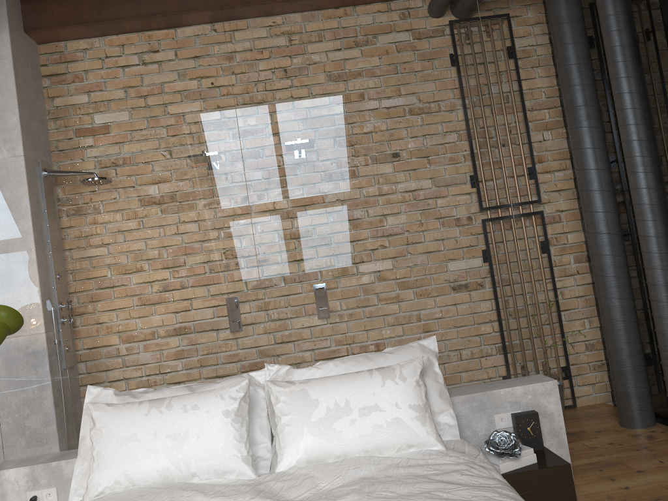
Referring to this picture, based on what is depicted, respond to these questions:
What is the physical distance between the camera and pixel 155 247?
3049 millimetres

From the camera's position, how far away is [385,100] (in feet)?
10.4

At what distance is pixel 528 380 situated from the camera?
298cm

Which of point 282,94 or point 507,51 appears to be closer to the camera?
point 282,94

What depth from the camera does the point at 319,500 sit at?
1.97m

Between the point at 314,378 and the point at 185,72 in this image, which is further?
the point at 185,72

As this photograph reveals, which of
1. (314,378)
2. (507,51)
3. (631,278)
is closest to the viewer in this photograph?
(314,378)

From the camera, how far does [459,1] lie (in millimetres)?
3214

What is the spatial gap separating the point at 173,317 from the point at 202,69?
134 cm

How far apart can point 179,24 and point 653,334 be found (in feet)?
10.9

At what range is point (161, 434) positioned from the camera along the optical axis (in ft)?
7.91

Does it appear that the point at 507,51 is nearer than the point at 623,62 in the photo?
No

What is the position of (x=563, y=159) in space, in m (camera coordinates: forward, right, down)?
(4.28, 1.70, -0.67)

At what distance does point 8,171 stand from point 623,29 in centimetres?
337

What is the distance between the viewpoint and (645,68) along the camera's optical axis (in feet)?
10.7

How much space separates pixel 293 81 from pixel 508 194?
1.32m

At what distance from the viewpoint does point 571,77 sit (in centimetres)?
363

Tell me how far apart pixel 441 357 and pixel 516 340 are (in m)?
0.42

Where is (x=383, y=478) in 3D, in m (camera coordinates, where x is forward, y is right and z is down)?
(2.09, 0.18, 0.82)

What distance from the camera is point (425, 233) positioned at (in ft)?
10.2

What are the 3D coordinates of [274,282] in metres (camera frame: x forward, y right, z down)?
(3.07, -0.32, 0.17)

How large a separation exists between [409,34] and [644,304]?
2.19 meters

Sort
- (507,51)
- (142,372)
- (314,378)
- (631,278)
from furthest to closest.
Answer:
1. (507,51)
2. (631,278)
3. (142,372)
4. (314,378)
